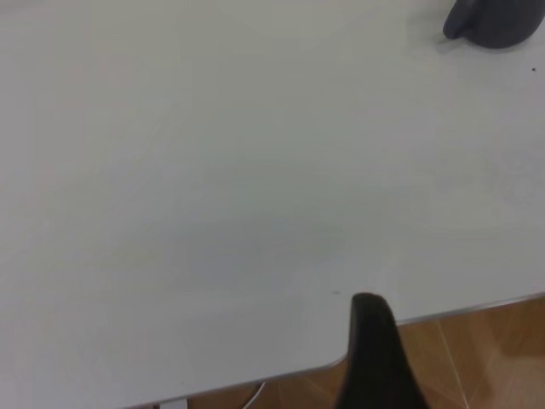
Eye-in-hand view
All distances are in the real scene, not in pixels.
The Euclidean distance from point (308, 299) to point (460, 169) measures 212 mm.
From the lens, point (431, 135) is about 562 mm away.
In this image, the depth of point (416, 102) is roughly 580 mm.
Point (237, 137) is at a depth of 565 mm.
